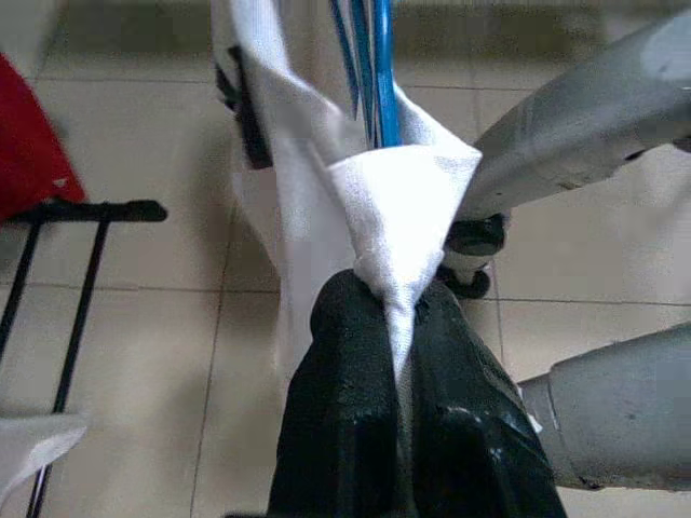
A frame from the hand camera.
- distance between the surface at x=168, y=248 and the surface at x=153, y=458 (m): 0.409
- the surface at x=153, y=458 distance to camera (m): 0.810
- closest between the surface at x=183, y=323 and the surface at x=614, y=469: surface at x=614, y=469
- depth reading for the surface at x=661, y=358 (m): 0.256
